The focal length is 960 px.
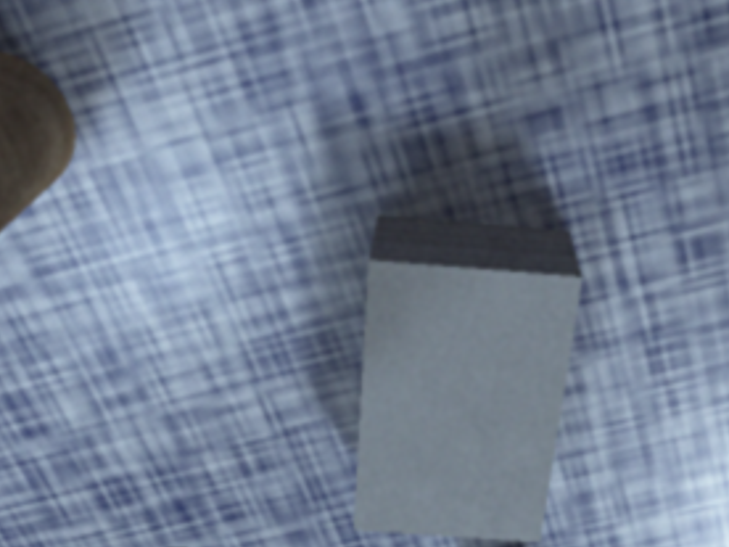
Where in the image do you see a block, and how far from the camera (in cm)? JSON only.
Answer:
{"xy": [463, 376], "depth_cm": 20.2}

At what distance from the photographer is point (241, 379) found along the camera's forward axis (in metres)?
0.235

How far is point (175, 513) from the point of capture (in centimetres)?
25.4

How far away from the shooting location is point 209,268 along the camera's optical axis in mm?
222

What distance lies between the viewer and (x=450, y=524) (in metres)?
0.219

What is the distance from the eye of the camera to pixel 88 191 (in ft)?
0.710

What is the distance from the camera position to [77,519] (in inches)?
10.14

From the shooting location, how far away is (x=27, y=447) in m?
0.249

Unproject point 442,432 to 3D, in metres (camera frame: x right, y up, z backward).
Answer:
(0.017, -0.034, -0.208)

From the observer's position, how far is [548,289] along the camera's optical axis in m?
0.191
